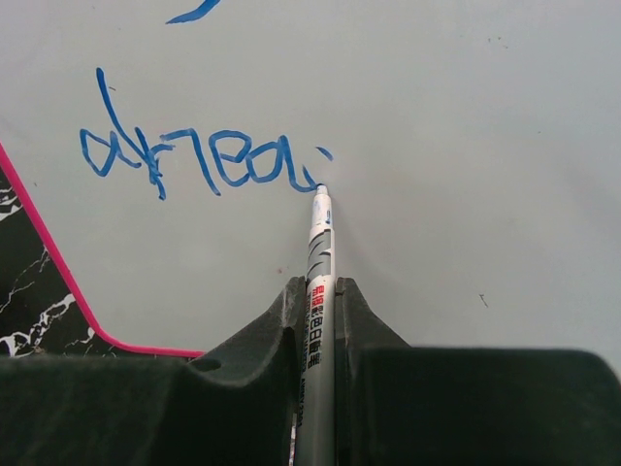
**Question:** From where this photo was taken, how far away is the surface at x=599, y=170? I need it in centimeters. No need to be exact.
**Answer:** 16 centimeters.

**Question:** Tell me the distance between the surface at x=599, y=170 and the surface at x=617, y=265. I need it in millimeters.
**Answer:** Roughly 53 millimeters.

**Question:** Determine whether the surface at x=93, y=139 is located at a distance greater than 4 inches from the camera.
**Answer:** Yes.

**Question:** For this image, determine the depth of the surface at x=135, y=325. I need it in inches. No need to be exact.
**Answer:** 11 inches, roughly.

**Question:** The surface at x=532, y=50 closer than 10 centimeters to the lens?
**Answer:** No.

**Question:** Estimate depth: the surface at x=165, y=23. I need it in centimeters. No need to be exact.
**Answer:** 16 centimeters or so.

